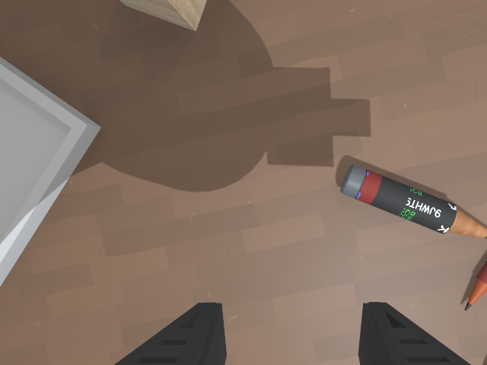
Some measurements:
the marker near 410,203 sideways distance from gripper: right: 2.5 in
the spot at pixel 383,230 sideways distance from gripper: right: 2.1 in
the spot at pixel 266,290 left-right relation to gripper: left
end effector to the marker near 410,203 axial: 4.0 in
forward reach from the fingertips to the spot at pixel 383,230: 4.4 in
